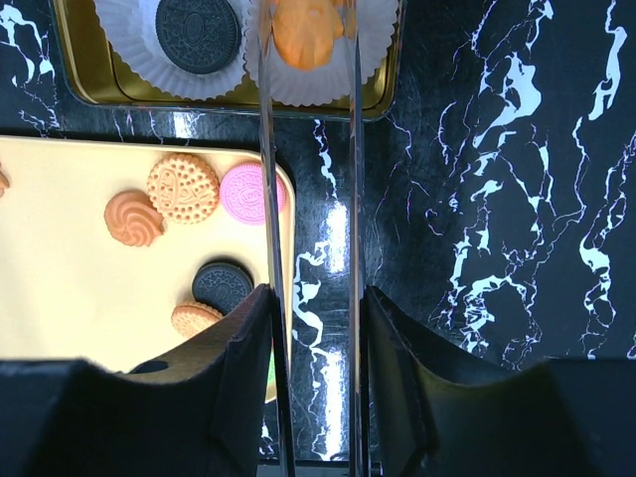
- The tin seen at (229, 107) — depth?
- Approximately 0.242 meters
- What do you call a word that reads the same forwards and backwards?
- A word that reads the same in both directions is called a palindrome.
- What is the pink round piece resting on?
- The pink round piece is on a cream-coloured tray.
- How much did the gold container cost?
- Can't tell from the photo
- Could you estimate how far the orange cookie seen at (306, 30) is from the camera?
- Approximately 0.189 meters
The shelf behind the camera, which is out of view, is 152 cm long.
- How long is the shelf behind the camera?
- 152 cm
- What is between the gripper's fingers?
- An orange, cookie-like piece
